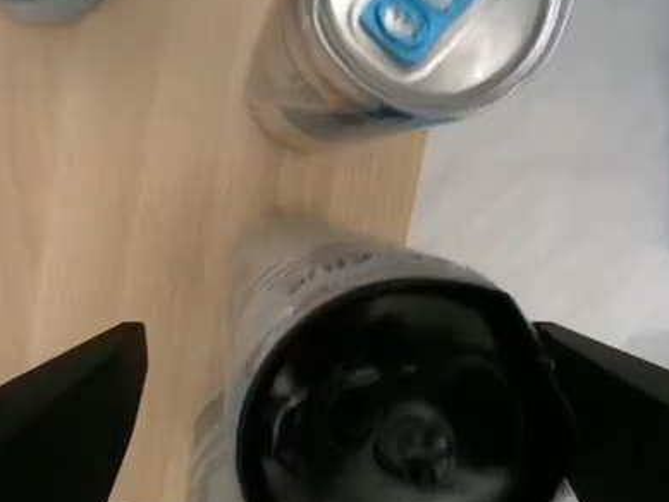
> What distance separates the surface at (152, 229) from the camera in centimeters? A rough figure will do. Number only.
23
> depth of the surface at (93, 355)
(Unit: centimeters) A rough figure will do. Number only.
9
> Give a pixel on a blue-tabbed can, and its distance along the optical axis in centimeters.
(429, 19), 10 centimeters
> Point to a silver canned beverage, then give the depth in centimeters.
(386, 415), 9 centimeters
